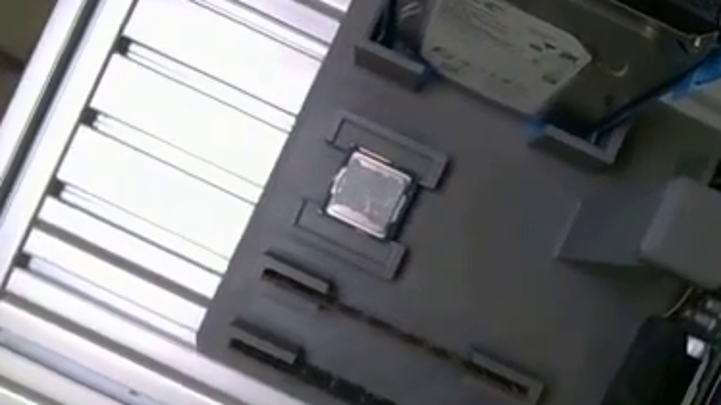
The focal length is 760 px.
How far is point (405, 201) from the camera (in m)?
0.361
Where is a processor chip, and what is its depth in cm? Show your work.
Position in the image: (369, 199)
Endpoints: (334, 177), (404, 210)
Size in pixels = sqrt((404 - 334)^2 + (210 - 177)^2) = 77 px
True size ≈ 3.6 cm
Depth = focal length * true size / size in pixels = 760 * 3.6 / 77 = 35.5 cm
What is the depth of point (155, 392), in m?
0.380
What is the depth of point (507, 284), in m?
0.371
